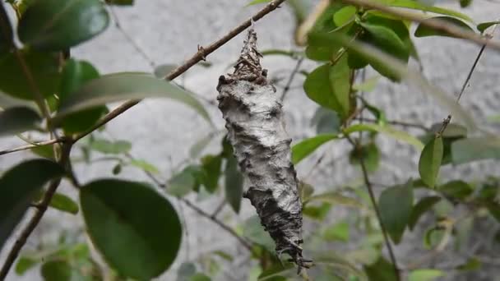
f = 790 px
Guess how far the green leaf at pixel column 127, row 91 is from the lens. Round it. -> Roughly 0.17 m
